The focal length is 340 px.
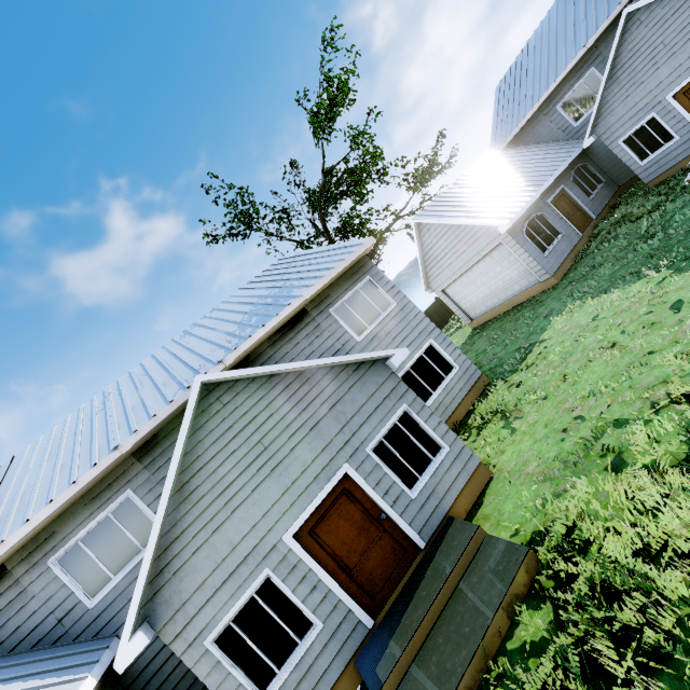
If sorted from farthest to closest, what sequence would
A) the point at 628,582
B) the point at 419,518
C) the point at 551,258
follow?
the point at 551,258 → the point at 419,518 → the point at 628,582

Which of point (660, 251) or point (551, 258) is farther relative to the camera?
point (551, 258)

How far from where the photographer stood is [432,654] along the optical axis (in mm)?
5094

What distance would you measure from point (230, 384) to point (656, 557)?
6784 millimetres

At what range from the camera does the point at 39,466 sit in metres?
9.63

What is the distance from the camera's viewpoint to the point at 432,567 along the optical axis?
6.25 m

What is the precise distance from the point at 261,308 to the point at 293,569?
7448 millimetres

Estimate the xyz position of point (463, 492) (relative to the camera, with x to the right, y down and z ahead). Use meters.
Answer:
(2.50, 3.12, 7.32)

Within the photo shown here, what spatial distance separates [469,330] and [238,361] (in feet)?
49.2

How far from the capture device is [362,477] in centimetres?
682

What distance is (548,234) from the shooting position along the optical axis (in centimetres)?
1518

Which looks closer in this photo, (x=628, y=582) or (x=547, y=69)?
(x=628, y=582)

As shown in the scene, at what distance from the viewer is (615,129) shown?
13.9 meters

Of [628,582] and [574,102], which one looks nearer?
[628,582]

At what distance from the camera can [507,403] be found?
9750 mm

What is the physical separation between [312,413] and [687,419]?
6.06 metres

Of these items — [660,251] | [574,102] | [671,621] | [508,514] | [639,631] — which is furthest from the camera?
[574,102]

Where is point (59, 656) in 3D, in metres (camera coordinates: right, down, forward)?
(-5.58, 6.09, 6.75)

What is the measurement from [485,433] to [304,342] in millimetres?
5689

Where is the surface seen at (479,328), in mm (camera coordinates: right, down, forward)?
(7417, -923, 19062)

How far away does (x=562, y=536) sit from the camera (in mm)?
5328

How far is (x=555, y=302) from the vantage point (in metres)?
13.0

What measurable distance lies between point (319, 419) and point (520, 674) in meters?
4.58
